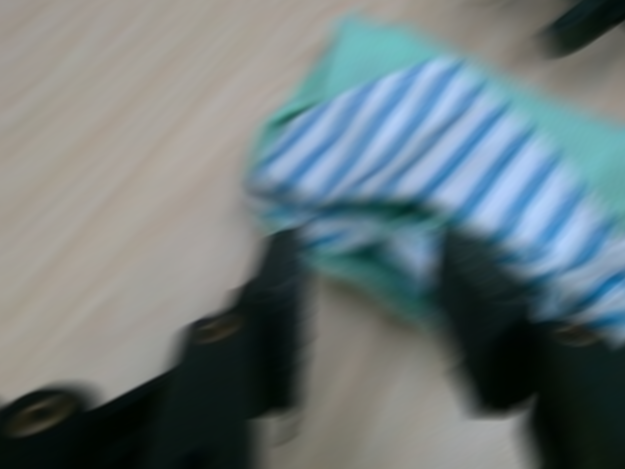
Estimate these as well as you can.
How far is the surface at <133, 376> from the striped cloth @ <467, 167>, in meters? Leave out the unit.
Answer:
0.144
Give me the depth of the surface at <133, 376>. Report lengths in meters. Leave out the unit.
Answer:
0.158
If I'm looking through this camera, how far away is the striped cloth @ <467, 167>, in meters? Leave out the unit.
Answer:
0.150
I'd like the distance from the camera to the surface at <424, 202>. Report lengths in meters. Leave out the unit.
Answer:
0.146
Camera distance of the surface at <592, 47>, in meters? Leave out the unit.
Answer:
0.225
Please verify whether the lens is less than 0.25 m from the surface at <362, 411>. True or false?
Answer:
True
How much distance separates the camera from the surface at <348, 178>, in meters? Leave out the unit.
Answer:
0.163
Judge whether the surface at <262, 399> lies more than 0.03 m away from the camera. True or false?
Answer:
True
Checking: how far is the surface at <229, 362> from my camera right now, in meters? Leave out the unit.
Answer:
0.062
